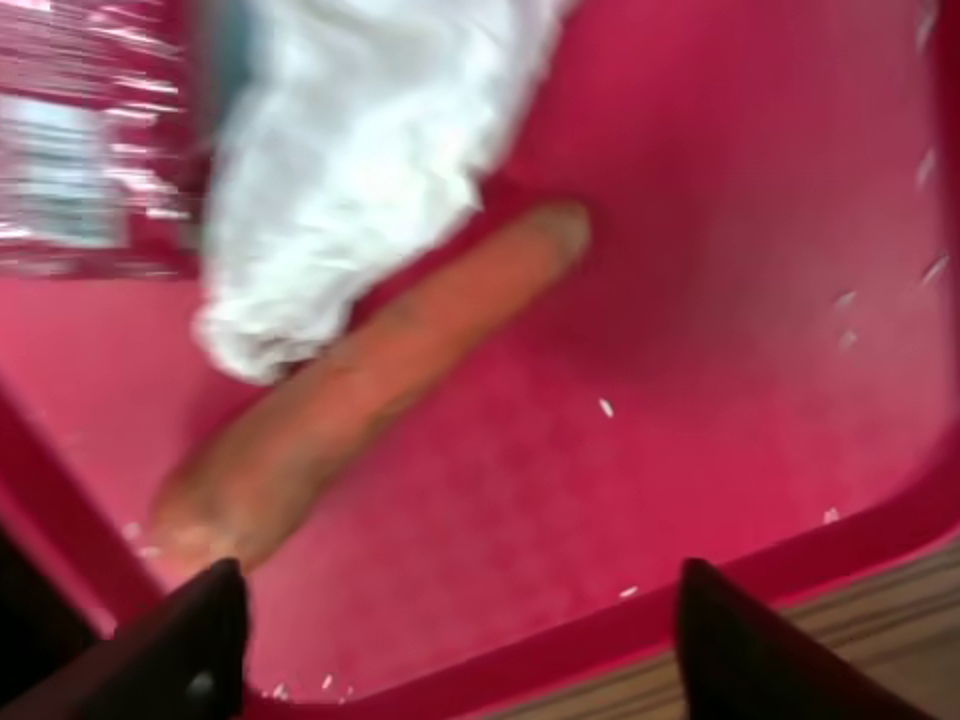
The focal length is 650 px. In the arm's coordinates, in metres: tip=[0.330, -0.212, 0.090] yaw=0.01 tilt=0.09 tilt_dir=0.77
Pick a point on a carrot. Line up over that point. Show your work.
Carrot: at (367, 381)
Where the gripper would land: (444, 375)
Gap right in the image ≈ -0.019 m
Gap up in the image ≈ 0.001 m
Image right, in the arm's axes = (cos(yaw), sin(yaw)) = (cos(0.01), sin(0.01)) = (1.000, 0.010)
Image up, in the arm's axes = (-sin(yaw), cos(yaw)) = (-0.010, 1.000)
Move = gap right * image right + gap up * image up = -0.019 * (1.000, 0.010) + 0.001 * (-0.010, 1.000) = (-0.019, 0.001) m
New position = tip + move = (0.330, -0.212) + (-0.019, 0.001) = (0.311, -0.211) m
Distance to move = sqrt((-0.019)^2 + 0.001^2) = 0.019 m
Already lined up (within 0.02 m)? 0.019 < 0.02, so yes
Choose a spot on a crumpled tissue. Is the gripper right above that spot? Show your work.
Crumpled tissue: at (367, 163)
Where the gripper would land: (444, 375)
Gap right in the image ≈ -0.016 m
Gap up in the image ≈ 0.053 m
Image right, in the arm's axes = (cos(yaw), sin(yaw)) = (cos(0.01), sin(0.01)) = (1.000, 0.010)
Image up, in the arm's axes = (-sin(yaw), cos(yaw)) = (-0.010, 1.000)
Move = gap right * image right + gap up * image up = -0.016 * (1.000, 0.010) + 0.053 * (-0.010, 1.000) = (-0.017, 0.053) m
New position = tip + move = (0.330, -0.212) + (-0.017, 0.053) = (0.313, -0.159) m
Distance to move = sqrt((-0.017)^2 + 0.053^2) = 0.056 m
Lined up (within 0.02 m)? 0.056 >= 0.02, so no
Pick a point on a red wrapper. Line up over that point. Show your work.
Red wrapper: at (47, 139)
Where the gripper would land: (444, 375)
Gap right in the image ≈ -0.074 m
Gap up in the image ≈ 0.060 m
Image right, in the arm's axes = (cos(yaw), sin(yaw)) = (cos(0.01), sin(0.01)) = (1.000, 0.010)
Image up, in the arm's axes = (-sin(yaw), cos(yaw)) = (-0.010, 1.000)
Move = gap right * image right + gap up * image up = -0.074 * (1.000, 0.010) + 0.060 * (-0.010, 1.000) = (-0.075, 0.059) m
New position = tip + move = (0.330, -0.212) + (-0.075, 0.059) = (0.255, -0.153) m
Distance to move = sqrt((-0.075)^2 + 0.059^2) = 0.095 m
Already lined up (within 0.02 m)? 0.095 >= 0.02, so no
